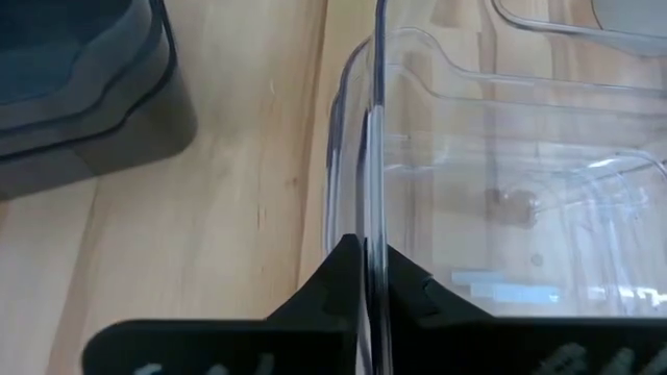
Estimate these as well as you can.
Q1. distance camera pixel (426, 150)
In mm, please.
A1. It's 258 millimetres away.

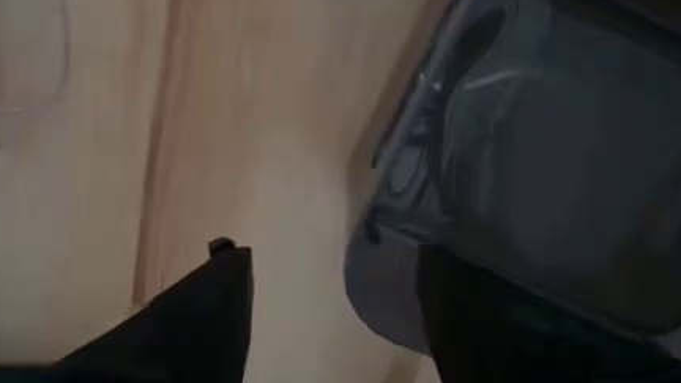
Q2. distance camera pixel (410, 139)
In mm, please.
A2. It's 221 millimetres away.

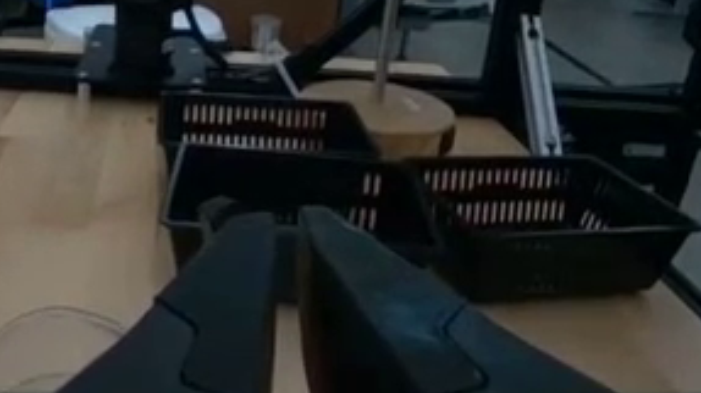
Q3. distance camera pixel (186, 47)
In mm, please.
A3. It's 832 millimetres away.

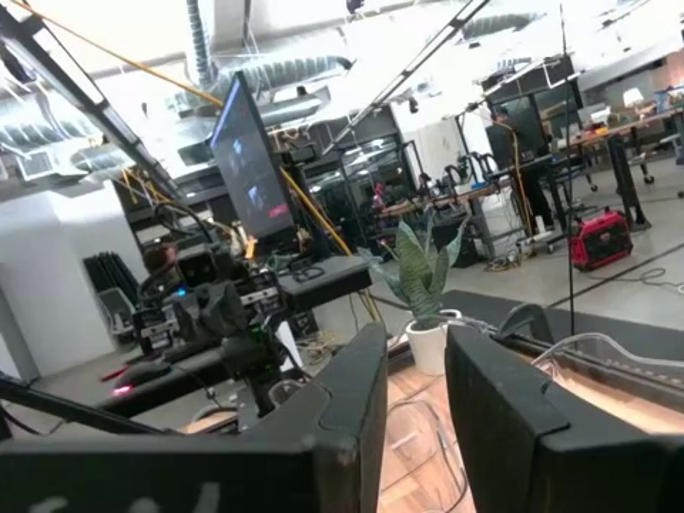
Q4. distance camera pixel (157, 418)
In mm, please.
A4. It's 1000 millimetres away.

